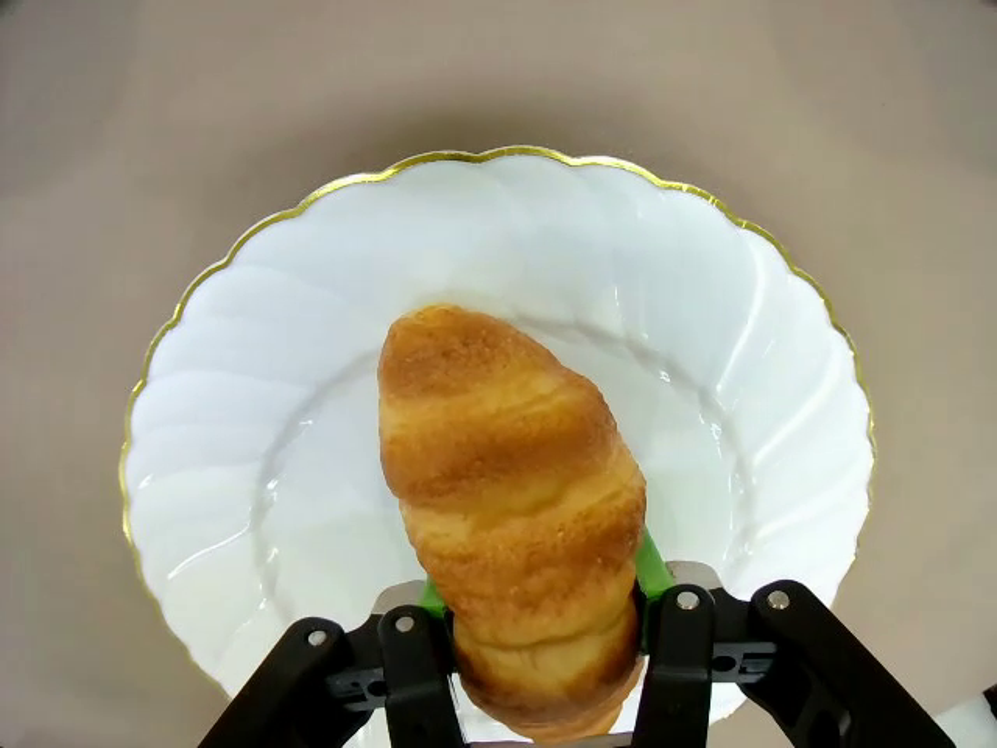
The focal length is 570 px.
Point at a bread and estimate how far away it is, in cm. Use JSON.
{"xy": [507, 485], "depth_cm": 10.4}
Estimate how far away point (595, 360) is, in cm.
13.3
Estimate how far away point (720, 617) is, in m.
0.100
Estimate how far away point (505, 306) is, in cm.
12.6
